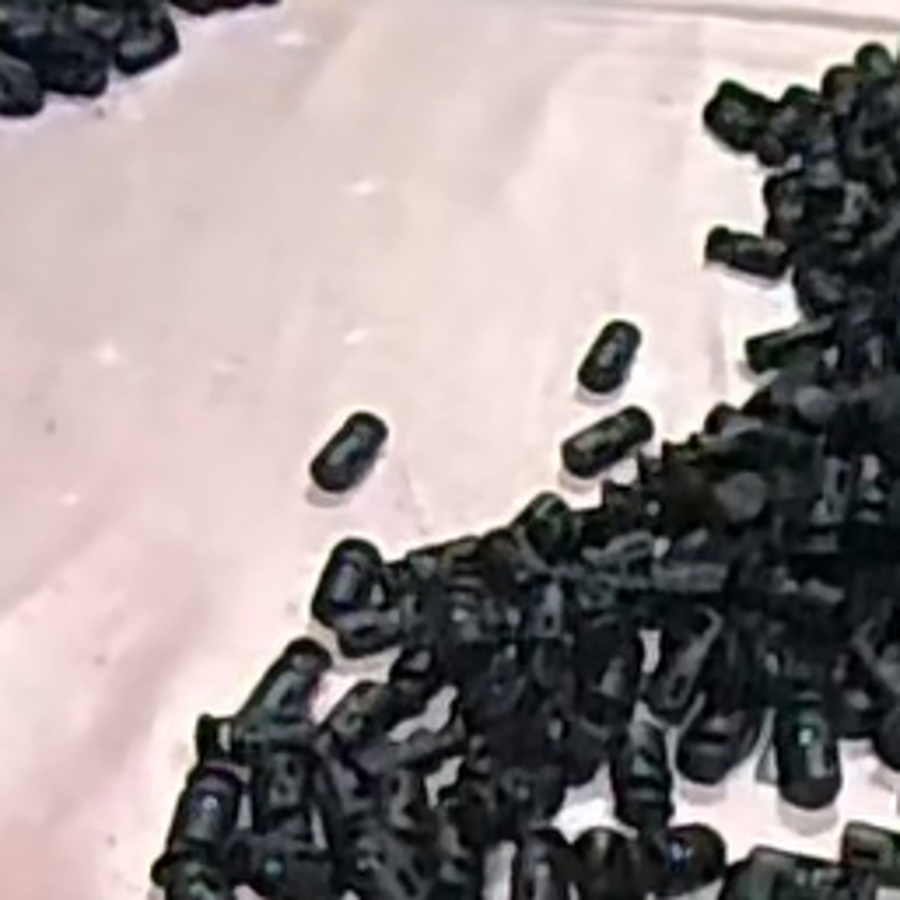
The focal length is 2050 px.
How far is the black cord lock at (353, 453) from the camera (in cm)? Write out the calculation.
Opposite edges: (380, 416), (318, 493)
Real span ≈ 2.8 cm
Span in pixels = √((380 − 318)² + (493 − 416)²) = 99 px
Depth = focal length × real span ÷ span in pixels = 2050 × 2.8 ÷ 99 = 58.0 cm
